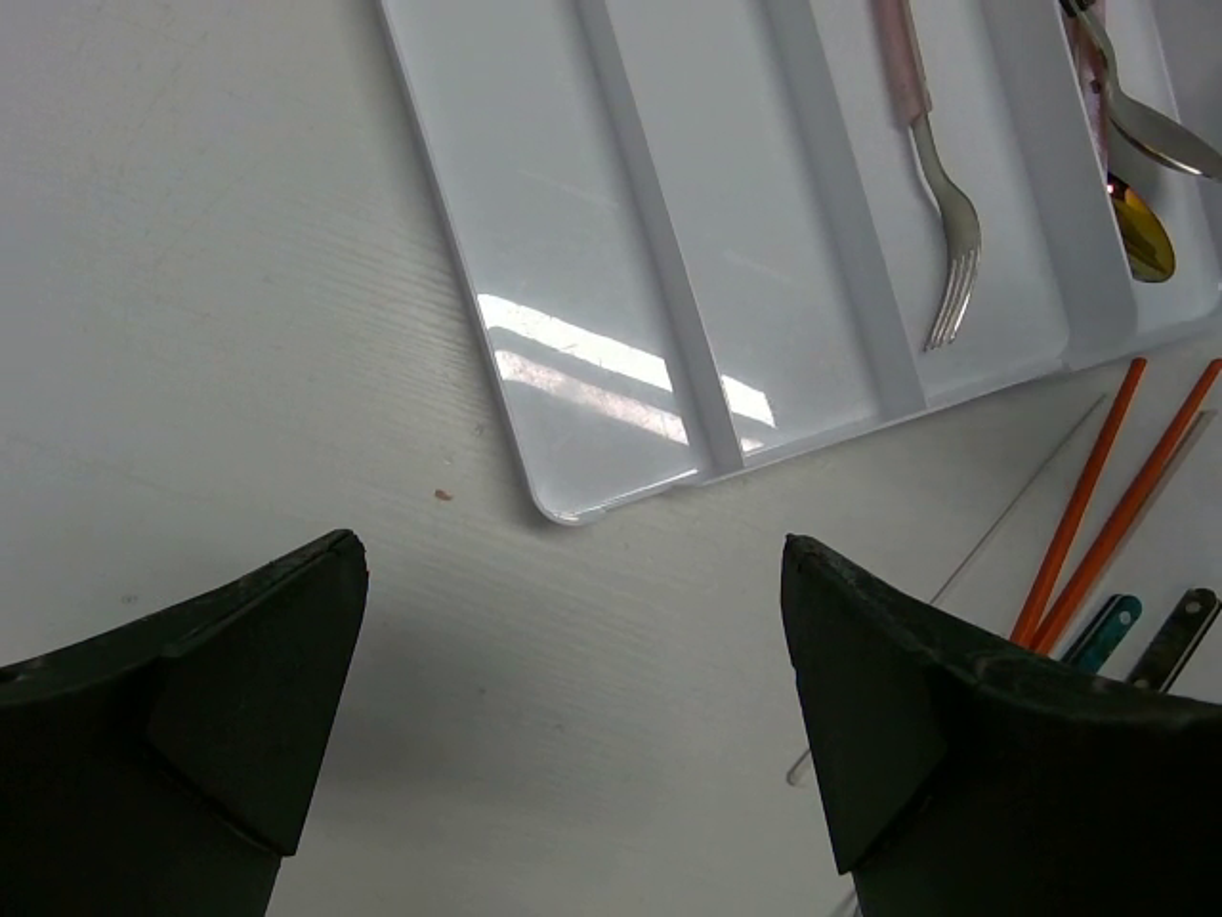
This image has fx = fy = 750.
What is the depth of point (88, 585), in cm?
27.3
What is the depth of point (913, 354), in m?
0.30
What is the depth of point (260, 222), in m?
0.28
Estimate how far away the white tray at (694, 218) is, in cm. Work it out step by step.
Physical size: about 26.8 cm
Edge pixels: (461, 268), (1074, 77)
Size in the image = sqrt((1074 - 461)^2 + (268 - 77)^2) = 642 px
Depth = focal length * physical size / size in the image = 750 * 26.8 / 642 = 31.3 cm
